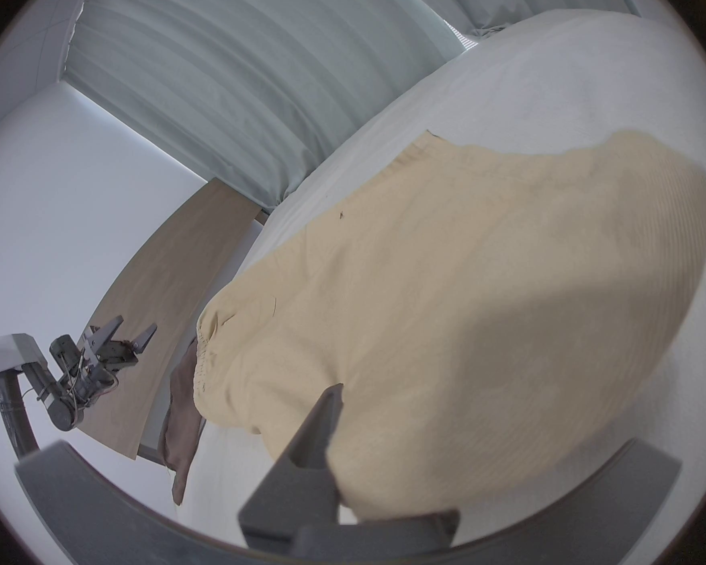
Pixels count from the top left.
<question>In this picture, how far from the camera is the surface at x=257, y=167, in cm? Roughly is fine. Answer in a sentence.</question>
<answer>The surface at x=257, y=167 appears at a camera distance of 108 centimeters.</answer>
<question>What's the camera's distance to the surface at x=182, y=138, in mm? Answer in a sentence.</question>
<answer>In this image, the depth of the surface at x=182, y=138 is roughly 867 millimeters.</answer>
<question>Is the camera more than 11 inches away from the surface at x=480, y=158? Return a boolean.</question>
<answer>False</answer>
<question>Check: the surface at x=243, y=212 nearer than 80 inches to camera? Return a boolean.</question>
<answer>True</answer>
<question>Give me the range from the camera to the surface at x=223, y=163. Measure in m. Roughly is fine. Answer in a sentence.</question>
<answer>Measured from the camera, the surface at x=223, y=163 is 1.05 meters away.</answer>
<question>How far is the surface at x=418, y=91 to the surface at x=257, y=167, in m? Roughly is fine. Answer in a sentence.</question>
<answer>Measured in 3D, the distance from the surface at x=418, y=91 to the surface at x=257, y=167 is 0.97 meters.</answer>
